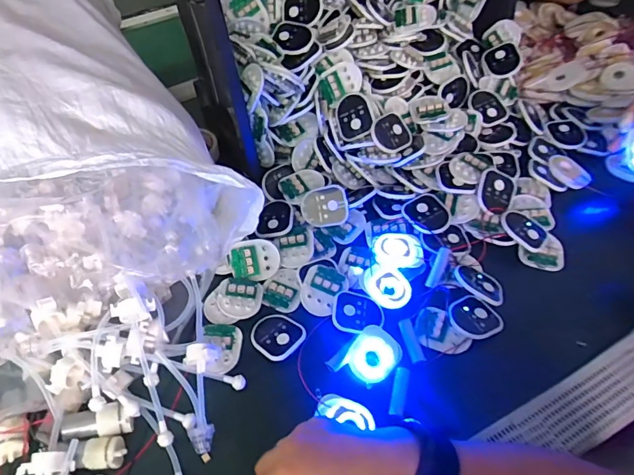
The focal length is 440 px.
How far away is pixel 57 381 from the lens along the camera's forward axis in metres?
0.39

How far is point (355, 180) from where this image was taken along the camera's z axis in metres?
0.61

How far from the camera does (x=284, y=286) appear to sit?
51.4cm

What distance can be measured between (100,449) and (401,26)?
0.65 meters

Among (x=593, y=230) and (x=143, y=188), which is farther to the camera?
(x=593, y=230)

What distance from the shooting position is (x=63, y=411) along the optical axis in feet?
1.28

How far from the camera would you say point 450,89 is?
2.186ft

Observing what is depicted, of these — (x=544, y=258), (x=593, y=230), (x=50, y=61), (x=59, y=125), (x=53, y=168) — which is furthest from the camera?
(x=593, y=230)

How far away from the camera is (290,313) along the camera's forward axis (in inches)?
19.66

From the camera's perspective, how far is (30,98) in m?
0.45

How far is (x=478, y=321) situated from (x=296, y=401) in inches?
8.42

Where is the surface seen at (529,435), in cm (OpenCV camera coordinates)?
(20.0, 18.8, 42.3)

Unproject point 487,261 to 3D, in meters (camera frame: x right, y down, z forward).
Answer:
(0.210, 0.030, 0.565)

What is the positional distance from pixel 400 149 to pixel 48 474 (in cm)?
51.3

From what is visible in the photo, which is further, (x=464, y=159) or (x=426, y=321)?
(x=464, y=159)

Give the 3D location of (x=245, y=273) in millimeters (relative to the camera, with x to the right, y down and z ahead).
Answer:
(-84, 43, 516)

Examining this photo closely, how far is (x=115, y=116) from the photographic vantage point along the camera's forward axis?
0.48 meters

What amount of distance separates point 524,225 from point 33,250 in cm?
57.7

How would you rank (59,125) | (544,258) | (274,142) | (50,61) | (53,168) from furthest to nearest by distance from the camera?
(274,142) > (544,258) > (50,61) > (59,125) > (53,168)

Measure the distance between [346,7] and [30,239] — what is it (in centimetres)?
52.7

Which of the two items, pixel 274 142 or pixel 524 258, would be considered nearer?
pixel 524 258

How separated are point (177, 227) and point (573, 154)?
1.838 ft

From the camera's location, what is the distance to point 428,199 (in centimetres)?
58.3
